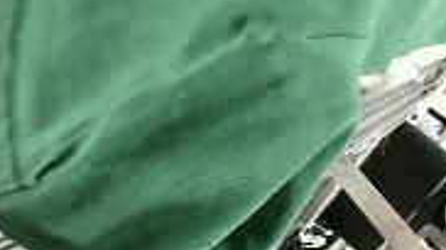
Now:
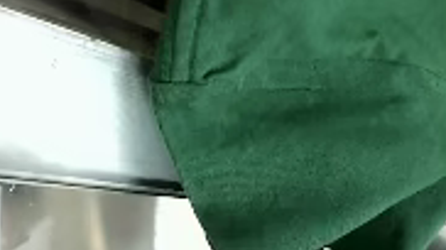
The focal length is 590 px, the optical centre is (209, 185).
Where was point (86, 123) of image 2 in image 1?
out of view
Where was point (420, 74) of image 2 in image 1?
[299, 46]
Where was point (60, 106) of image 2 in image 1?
out of view
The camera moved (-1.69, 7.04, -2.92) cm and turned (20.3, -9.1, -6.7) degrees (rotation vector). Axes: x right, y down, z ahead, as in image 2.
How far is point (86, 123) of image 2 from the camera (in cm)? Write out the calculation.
Match in image 1: out of view, so can't triangulate
Depth by eye ≈ 16.0 cm
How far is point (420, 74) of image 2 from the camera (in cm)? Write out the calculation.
Match in image 1: (299, 46)
Lens distortion: small
Without the rotation = (299, 46) rotated by (-20.3, 9.1, 6.7) degrees = (400, 274)
Shift in y = 274 - 74 = 200 px
Pixels from centre = 274 - 185 = 89 px
Depth = (focal length * move down - pixels from centre * move ahead) / shift = (590 * 7.04 - 89 * (-2.92)) / 200 = (4153.6 - (-259.88)) / 200 = 4413.48 / 200 = 22.1 cm
